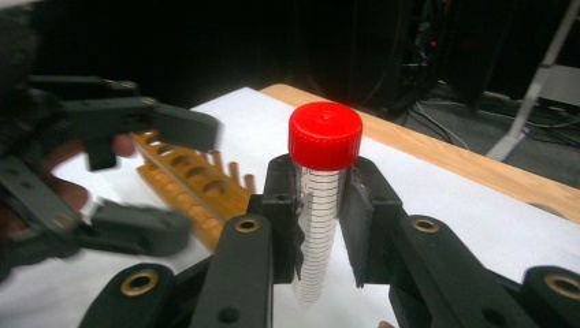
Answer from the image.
Work out how far the tube seen at (318, 231) is from the camera's viewpoint.
9 cm.
Of the red cap seen at (326, 135) and the point at (157, 30), which lies nearer to the camera?
The red cap seen at (326, 135).
Is the point at (173, 202) nearer to the point the photo was taken from than the point at (26, 153)?
No.
